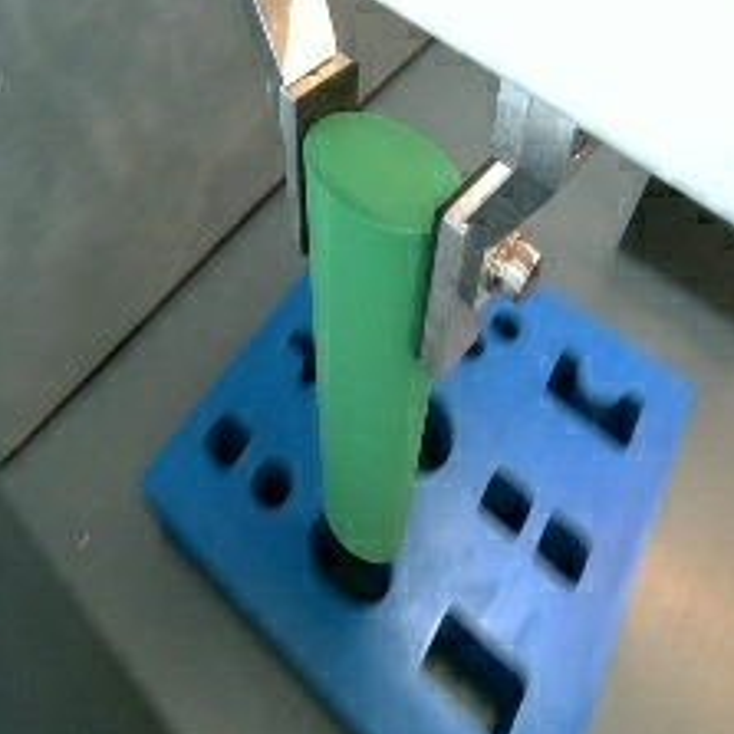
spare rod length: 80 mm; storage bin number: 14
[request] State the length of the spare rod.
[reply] 80 mm
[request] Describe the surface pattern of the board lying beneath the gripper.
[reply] It is a plain blue surface broken up by cut-out holes of various shapes.
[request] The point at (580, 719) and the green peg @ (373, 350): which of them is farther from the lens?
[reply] point at (580, 719)
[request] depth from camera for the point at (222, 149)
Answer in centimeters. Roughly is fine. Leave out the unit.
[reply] 41
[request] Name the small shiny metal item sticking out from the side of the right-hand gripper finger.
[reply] A bolt or screw
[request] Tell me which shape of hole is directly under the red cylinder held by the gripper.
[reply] The cylinder is green, not red; the hole is round.
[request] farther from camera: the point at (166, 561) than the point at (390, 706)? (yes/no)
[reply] Yes
